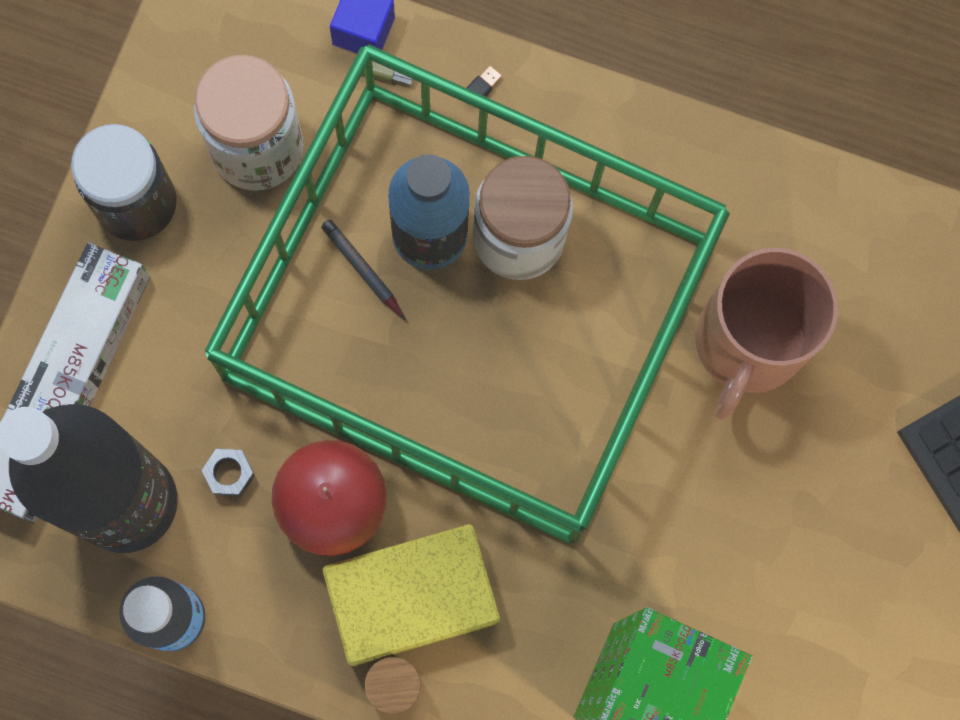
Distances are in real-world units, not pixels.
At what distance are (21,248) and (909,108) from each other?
3.892 feet

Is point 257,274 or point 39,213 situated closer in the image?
point 257,274

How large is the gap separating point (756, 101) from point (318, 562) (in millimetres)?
1218

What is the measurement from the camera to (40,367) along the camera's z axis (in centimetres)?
118.5

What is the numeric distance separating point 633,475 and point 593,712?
8.99 inches

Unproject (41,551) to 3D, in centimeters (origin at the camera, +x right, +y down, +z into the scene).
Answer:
(-31.8, 13.9, 119.6)

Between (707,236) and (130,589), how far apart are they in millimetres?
469

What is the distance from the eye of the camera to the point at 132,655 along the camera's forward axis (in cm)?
203.0

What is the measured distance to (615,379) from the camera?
1233 mm

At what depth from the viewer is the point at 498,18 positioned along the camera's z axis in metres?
2.217

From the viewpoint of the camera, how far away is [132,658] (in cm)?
203.0

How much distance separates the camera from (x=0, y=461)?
3.840 feet

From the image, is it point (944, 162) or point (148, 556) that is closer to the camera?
point (148, 556)

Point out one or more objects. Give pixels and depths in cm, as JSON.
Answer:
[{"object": "box", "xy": [662, 673], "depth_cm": 99.5}, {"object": "mug", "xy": [766, 322], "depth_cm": 124.1}]

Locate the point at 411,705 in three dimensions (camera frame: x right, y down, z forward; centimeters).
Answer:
(-4.7, 23.9, 114.0)

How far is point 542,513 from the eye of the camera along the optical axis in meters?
1.124

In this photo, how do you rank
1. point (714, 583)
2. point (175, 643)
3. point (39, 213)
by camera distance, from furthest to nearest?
point (39, 213) > point (714, 583) > point (175, 643)

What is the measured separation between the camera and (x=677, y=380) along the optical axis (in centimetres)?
123.4
